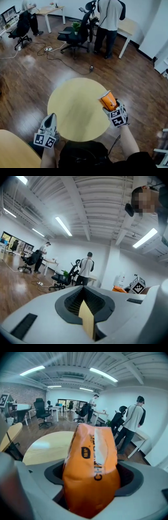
How far does the camera sit from the point at x=82, y=400 (m)?
~4.89m
Compute the depth of the point at x=122, y=401 in camera coordinates. In m, please.
~1.77m
I'm trying to figure out how much farther back the point at x=107, y=403 is than the point at x=115, y=397. Any idea (m)?
~0.85m
Could you work out the distance between the point at x=115, y=397 and the point at x=122, y=401 (m)?
~0.76m
Which object lies further away from the lens, the point at x=93, y=401 or the point at x=118, y=440?
The point at x=93, y=401
Can you tell how far the point at x=110, y=404 is from the camera (m)?
~2.73m
dist the point at x=107, y=403 to the point at x=82, y=400 (m)?
~3.13m
